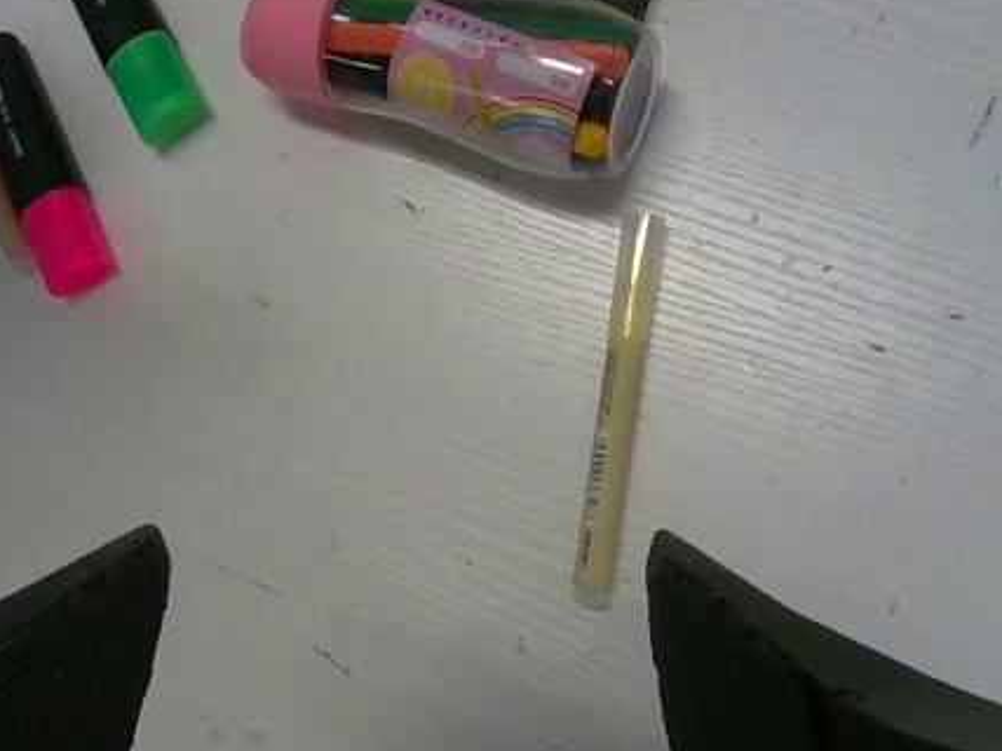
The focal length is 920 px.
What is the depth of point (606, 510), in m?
0.277
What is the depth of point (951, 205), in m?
0.256
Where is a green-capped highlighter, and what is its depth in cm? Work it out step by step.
Location: (149, 71)
Edge pixels: (90, 34), (152, 2)
Span in pixels = sqrt((152 - 90)**2 + (34 - 2)**2) = 70 px
Physical span ~ 2.6 cm
Distance from the camera = focal length * physical span / span in pixels = 920 * 2.6 / 70 = 34.2 cm
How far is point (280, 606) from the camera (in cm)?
31.5
